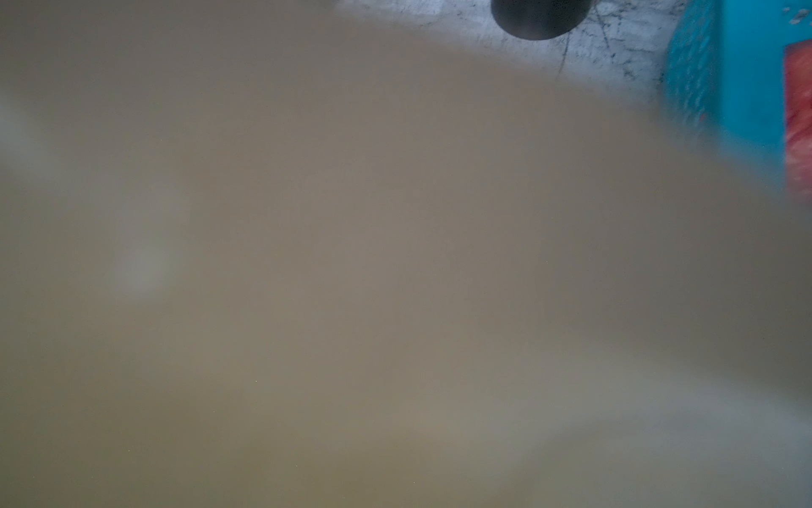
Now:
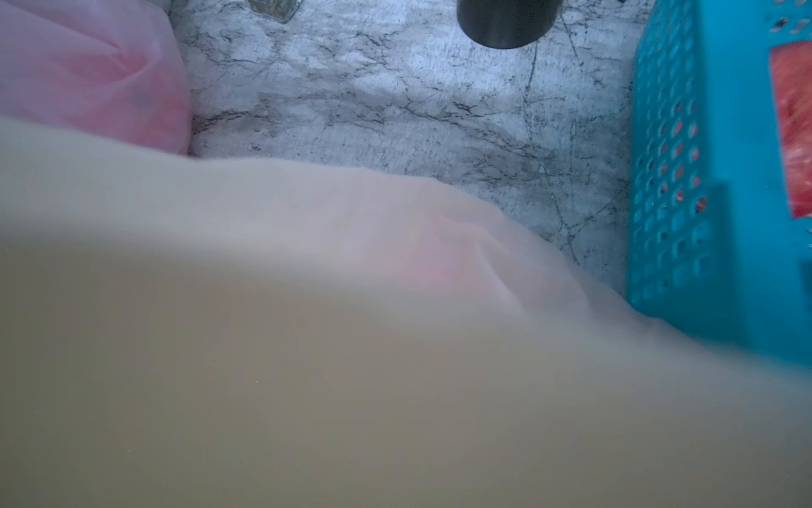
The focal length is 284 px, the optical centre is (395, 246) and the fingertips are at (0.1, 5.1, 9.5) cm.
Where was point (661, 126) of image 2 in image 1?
[686, 117]
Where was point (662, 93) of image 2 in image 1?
[690, 85]
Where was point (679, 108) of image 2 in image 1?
[704, 98]
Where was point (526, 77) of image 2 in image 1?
[556, 68]
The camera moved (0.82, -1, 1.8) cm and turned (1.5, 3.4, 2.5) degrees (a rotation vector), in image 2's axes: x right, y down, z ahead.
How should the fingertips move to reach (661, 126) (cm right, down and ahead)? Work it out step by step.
In image 1: (686, 117)
Lens distortion: small
Corrected for the turn = (686, 117) rotated by (-1.5, -3.4, -2.5) degrees = (645, 121)
Disparity in x = 645 − 661 = -16 px
Pixels from centre = 645 − 395 = 250 px
Depth = (focal length × move right − pixels from centre × move ahead) / disparity = (284 × 0.82 − 250 × 1.8) / (-16) = (232.88 − 450) / (-16) = -217.12 / (-16) = 13.6 cm
Right of the camera ≈ 12.8 cm
Down from the camera ≈ -5.3 cm
From the fingertips = (right, down, depth) − fingertips = (12.8, -5.3, 13.6) − (0.1, 5.1, 9.5) = (12.7, -10.4, 4.1) cm
If I closed now, would that point be between the fingertips? no
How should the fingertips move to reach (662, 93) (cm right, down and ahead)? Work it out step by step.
In image 1: (690, 85)
Lens distortion: small
Corrected for the turn = (690, 85) rotated by (-1.5, -3.4, -2.5) degrees = (647, 92)
Disparity in x = 647 − 662 = -15 px
Pixels from centre = 647 − 395 = 252 px
Depth = (focal length × move right − pixels from centre × move ahead) / disparity = (284 × 0.82 − 252 × 1.8) / (-15) = (232.88 − 453.6) / (-15) = -220.72 / (-15) = 14.7 cm
Right of the camera ≈ 13.9 cm
Down from the camera ≈ -7.4 cm
From the fingertips = (right, down, depth) − fingertips = (13.9, -7.4, 14.7) − (0.1, 5.1, 9.5) = (13.8, -12.5, 5.2) cm
If I closed now, would that point be between the fingertips? no
